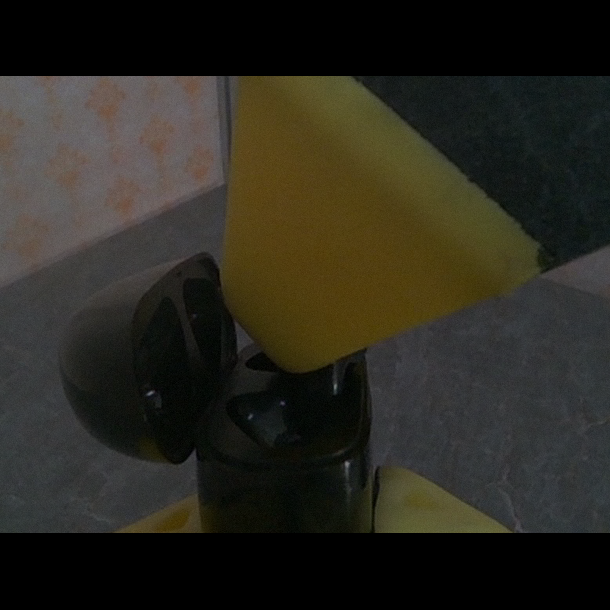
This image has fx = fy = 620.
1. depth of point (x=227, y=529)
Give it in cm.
6.7 centimetres.
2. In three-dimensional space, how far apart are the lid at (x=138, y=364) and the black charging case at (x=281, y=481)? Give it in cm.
1.9 centimetres.
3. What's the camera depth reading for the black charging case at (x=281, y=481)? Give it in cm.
6.4 centimetres.
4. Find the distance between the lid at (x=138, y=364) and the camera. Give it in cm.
6.5 centimetres.
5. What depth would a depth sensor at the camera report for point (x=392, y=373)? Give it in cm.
54.7 centimetres.
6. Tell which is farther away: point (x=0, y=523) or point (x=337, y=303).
Point (x=0, y=523).
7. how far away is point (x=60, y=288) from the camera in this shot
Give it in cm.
66.3 centimetres.
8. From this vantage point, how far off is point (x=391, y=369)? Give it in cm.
55.4 centimetres.
